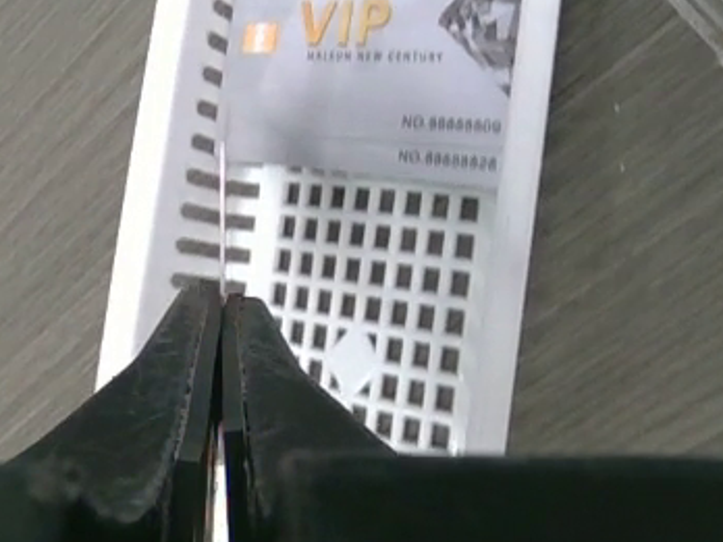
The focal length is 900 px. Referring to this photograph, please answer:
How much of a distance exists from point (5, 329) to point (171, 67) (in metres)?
0.129

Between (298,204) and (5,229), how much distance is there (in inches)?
4.86

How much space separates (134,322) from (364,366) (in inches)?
2.42

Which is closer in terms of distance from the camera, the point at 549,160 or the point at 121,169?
the point at 549,160

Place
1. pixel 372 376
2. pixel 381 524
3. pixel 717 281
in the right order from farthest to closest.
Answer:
1. pixel 372 376
2. pixel 717 281
3. pixel 381 524

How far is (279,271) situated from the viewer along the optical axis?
0.838ft

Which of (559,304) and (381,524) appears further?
(559,304)

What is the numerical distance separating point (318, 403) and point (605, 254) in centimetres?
14.0

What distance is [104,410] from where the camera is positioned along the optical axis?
91 mm

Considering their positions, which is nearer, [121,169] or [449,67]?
[449,67]

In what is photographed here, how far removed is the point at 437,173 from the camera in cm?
21.8

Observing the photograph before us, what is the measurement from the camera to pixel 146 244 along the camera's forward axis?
231 mm

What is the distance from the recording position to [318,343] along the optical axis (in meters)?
0.250

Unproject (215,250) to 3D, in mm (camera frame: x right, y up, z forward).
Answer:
(-42, 6, 254)

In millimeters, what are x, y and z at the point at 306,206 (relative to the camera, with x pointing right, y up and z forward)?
(-16, 18, 252)

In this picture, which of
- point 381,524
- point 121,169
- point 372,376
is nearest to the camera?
point 381,524

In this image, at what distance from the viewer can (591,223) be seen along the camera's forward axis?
0.223m

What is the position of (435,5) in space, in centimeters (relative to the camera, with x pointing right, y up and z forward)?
(1.7, 6.5, 22.0)

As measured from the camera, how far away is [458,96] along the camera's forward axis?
0.216 meters

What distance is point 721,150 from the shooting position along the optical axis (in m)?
0.212

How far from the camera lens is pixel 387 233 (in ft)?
0.802

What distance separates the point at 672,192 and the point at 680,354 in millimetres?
37
